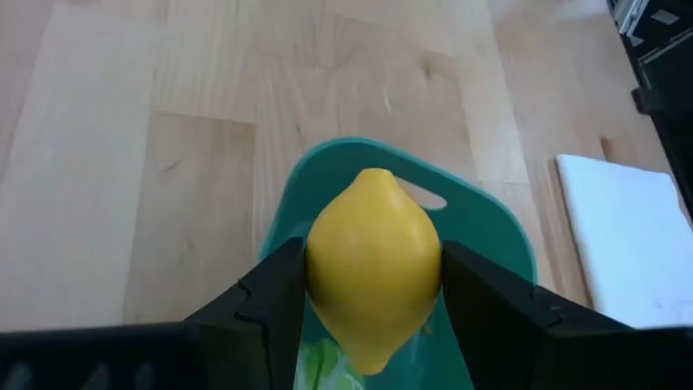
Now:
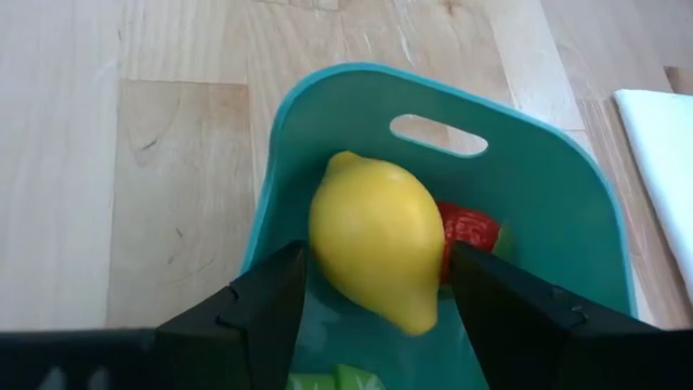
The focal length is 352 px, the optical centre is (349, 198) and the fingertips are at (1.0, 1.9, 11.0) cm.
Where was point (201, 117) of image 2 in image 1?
[215, 147]
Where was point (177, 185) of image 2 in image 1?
[190, 202]
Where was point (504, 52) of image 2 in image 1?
[469, 113]
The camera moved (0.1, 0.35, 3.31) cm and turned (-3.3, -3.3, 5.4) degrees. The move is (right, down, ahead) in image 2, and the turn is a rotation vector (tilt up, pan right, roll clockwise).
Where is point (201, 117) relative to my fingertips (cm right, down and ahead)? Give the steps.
In image 1: (215, 147)
Lens distortion: small
Corrected for the turn = (215, 147) rotated by (3.3, 3.3, -5.4) degrees = (232, 139)
Disparity in x = 232 - 201 = 31 px
Pixels from centre = 232 - 349 = -117 px
Depth = (focal length × move right - pixels from centre × move ahead) / disparity = (352 × 0.1 - (-117) × 3.31) / 31 = (35.2 - (-387.27)) / 31 = 422.47 / 31 = 13.6 cm
Right of the camera = (x - centre x) × depth / focal length = (201 - 349) × 13.6 / 352 = -5.7 cm
Down from the camera = (y - centre y) × depth / focal length = (117 - 198) × 13.6 / 352 = -3.1 cm
From the fingertips = (right, down, depth) - fingertips = (-5.7, -3.1, 13.6) - (1.0, 1.9, 11.0) = (-6.7, -5.0, 2.6) cm
Would the fingertips close on that exact spot? no
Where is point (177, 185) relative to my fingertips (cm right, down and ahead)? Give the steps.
In image 1: (190, 202)
Lens distortion: small
Corrected for the turn = (190, 202) rotated by (3.3, 3.3, -5.4) degrees = (214, 196)
Disparity in x = 214 - 177 = 37 px
Pixels from centre = 214 - 349 = -135 px
Depth = (focal length × move right - pixels from centre × move ahead) / disparity = (352 × 0.1 - (-135) × 3.31) / 37 = (35.2 - (-446.85)) / 37 = 482.05 / 37 = 13.0 cm
Right of the camera = (x - centre x) × depth / focal length = (177 - 349) × 13.0 / 352 = -6.4 cm
Down from the camera = (y - centre y) × depth / focal length = (185 - 198) × 13.0 / 352 = -0.5 cm
From the fingertips = (right, down, depth) - fingertips = (-6.4, -0.5, 13.0) - (1.0, 1.9, 11.0) = (-7.4, -2.4, 2.0) cm
Would the fingertips close on that exact spot? no
